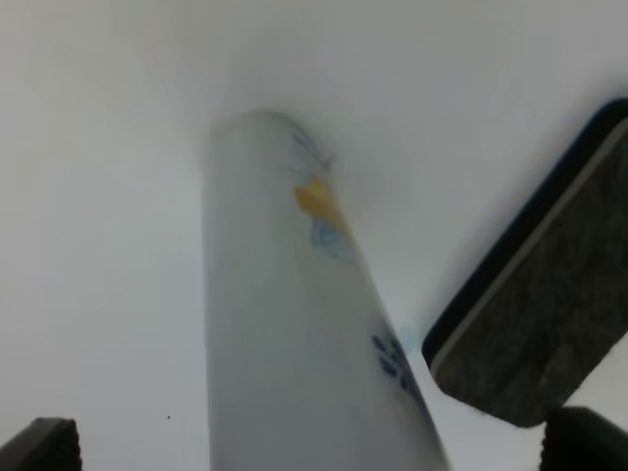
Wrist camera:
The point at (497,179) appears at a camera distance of 0.24m.
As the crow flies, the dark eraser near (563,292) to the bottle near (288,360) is 0.15m.
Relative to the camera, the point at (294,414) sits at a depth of 0.10m.
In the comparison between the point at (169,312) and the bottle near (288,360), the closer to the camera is the bottle near (288,360).
